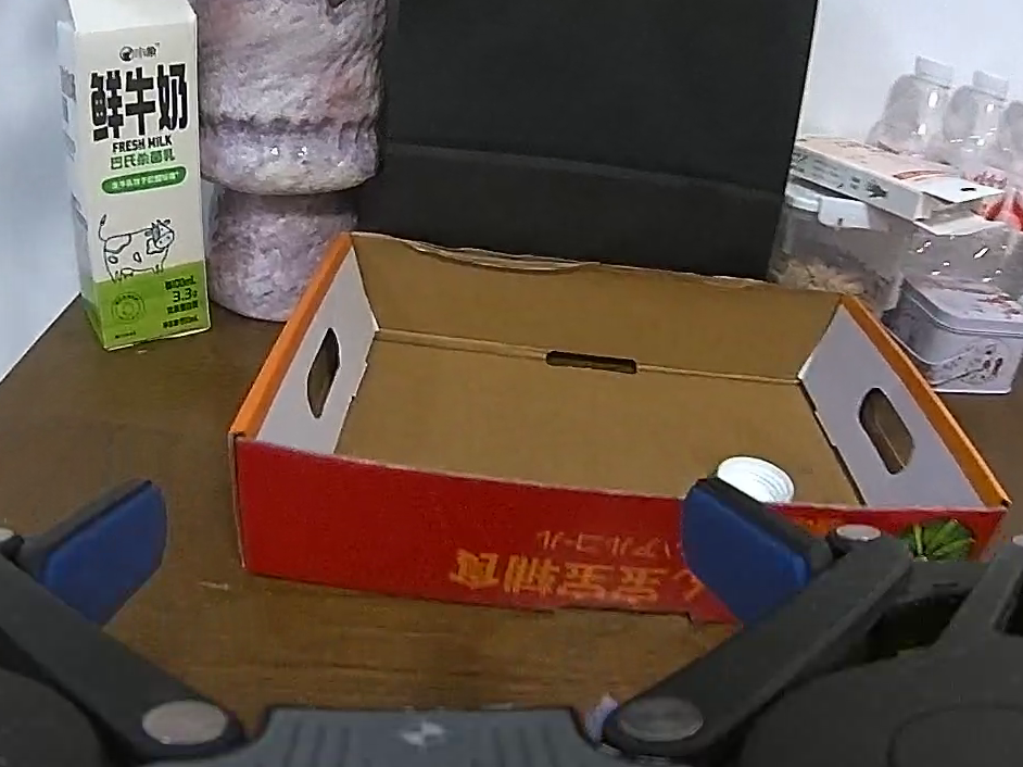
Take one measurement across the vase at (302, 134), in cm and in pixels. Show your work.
Physical span ≈ 10.9 cm
Opposite edges: (201, 134), (377, 134)
Span in pixels = 377 - 201 = 176 px
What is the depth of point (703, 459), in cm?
42.7
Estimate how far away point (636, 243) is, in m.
0.495
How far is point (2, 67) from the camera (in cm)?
58.2
